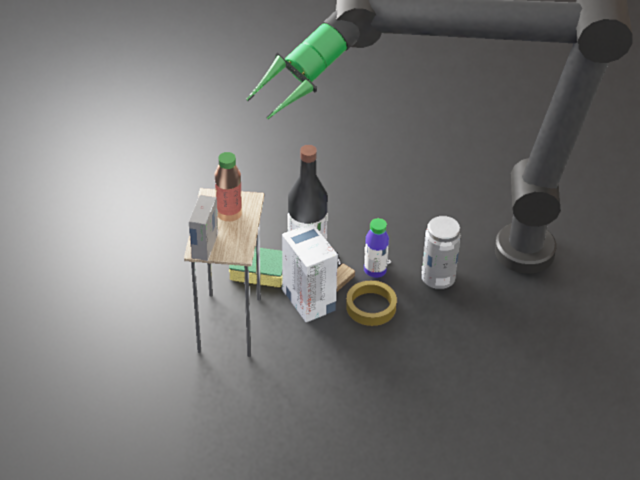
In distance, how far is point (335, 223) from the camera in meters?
2.70

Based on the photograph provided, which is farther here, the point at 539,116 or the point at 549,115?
the point at 539,116

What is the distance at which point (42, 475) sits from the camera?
2.24 metres

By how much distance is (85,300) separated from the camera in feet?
8.31

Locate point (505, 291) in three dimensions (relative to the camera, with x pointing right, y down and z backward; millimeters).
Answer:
(364, 101, -2571)

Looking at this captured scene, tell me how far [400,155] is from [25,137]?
82.2cm

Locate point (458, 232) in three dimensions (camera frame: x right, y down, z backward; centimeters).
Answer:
(26.2, -1.4, -248.4)

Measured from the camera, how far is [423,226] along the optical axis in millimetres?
2698

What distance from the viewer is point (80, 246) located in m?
2.64

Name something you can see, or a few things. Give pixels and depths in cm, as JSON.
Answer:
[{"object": "bottle", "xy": [376, 249], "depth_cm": 253.7}]

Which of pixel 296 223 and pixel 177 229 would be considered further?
pixel 177 229

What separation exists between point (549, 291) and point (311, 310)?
47.5 cm

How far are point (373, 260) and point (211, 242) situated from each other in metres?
0.43

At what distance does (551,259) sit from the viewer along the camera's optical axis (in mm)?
2606

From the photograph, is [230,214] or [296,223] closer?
[230,214]

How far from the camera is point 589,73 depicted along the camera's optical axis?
228.2 centimetres

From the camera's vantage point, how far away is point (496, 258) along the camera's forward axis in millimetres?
2636

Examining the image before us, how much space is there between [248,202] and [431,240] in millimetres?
373
